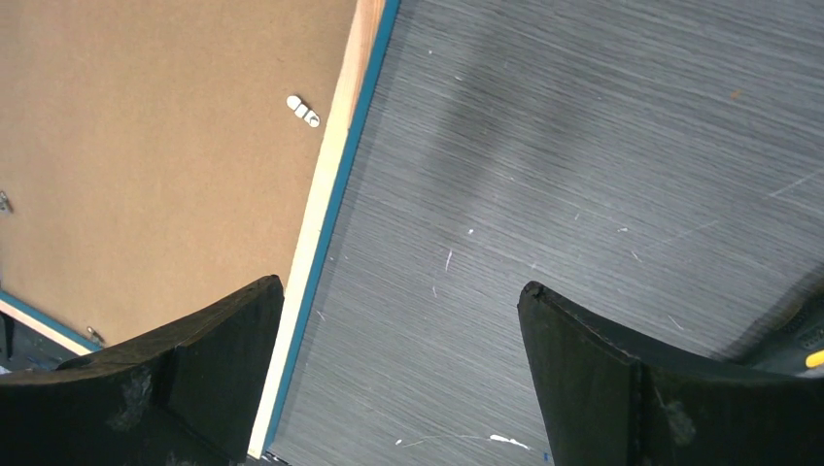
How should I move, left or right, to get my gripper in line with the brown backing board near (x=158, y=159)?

Left for the brown backing board near (x=158, y=159).

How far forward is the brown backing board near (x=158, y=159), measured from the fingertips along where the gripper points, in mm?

Approx. 160 millimeters.

